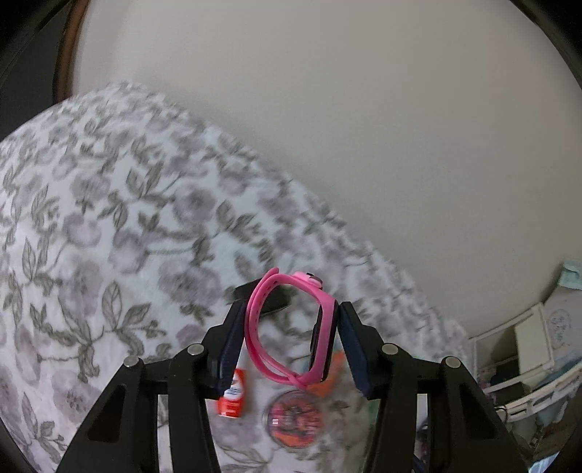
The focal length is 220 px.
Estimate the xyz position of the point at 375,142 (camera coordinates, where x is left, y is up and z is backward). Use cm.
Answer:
(-15.6, 19.5, -35.1)

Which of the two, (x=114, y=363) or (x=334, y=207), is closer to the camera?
(x=114, y=363)

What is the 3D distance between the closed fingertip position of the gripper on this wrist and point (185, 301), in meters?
0.152

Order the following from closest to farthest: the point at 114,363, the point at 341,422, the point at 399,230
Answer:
1. the point at 114,363
2. the point at 341,422
3. the point at 399,230

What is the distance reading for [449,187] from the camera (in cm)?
34.0

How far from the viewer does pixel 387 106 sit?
0.303 metres

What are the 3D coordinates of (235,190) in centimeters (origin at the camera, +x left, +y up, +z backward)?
(8.9, 9.7, -34.8)

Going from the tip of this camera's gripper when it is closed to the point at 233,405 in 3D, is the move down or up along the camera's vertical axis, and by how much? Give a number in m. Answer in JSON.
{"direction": "down", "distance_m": 0.116}

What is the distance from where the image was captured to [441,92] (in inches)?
9.63

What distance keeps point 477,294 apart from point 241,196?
62.9 cm

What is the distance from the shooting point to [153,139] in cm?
31.7

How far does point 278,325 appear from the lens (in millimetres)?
266

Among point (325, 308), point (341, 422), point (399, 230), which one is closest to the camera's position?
point (325, 308)

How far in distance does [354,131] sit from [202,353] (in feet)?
1.336

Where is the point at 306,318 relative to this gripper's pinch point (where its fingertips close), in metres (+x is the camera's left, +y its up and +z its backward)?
(-0.022, -0.057, -0.160)

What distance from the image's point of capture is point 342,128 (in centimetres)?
35.7

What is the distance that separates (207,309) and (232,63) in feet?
1.511

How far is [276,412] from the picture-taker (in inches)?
7.24

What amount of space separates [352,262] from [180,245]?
0.939 feet

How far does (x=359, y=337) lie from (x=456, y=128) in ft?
1.357

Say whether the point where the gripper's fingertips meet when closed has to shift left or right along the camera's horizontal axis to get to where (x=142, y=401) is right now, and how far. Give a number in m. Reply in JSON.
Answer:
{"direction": "left", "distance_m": 0.047}

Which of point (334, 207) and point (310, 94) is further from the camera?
point (334, 207)

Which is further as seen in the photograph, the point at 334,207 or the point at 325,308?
the point at 334,207

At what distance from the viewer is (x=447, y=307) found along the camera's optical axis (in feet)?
1.647

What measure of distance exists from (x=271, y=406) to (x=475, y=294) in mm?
585

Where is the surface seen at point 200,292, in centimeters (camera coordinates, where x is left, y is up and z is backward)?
(10.3, -4.9, -24.0)

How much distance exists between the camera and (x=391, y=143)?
0.341 metres
